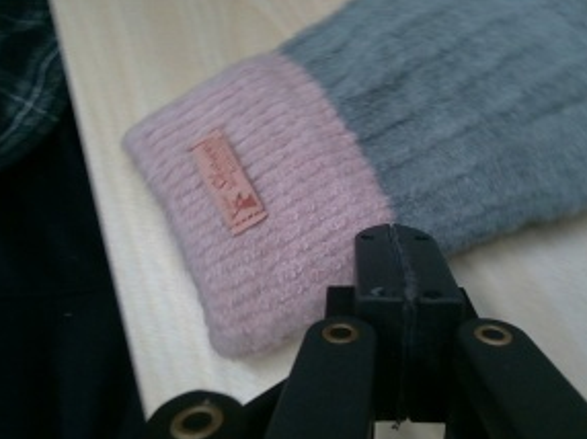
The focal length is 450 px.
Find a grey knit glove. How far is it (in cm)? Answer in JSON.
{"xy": [405, 120], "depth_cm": 12.7}
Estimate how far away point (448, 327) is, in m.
0.071
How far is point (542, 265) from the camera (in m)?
0.115
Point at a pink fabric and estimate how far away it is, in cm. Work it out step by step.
Location: (263, 271)
Edges: (180, 240), (362, 155)
Apparent span = sqrt((362 - 180)**2 + (240 - 155)**2) = 201 px
True span ~ 5.7 cm
Depth = focal length * true span / apparent span = 450 * 5.7 / 201 = 12.8 cm
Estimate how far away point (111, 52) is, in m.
0.167
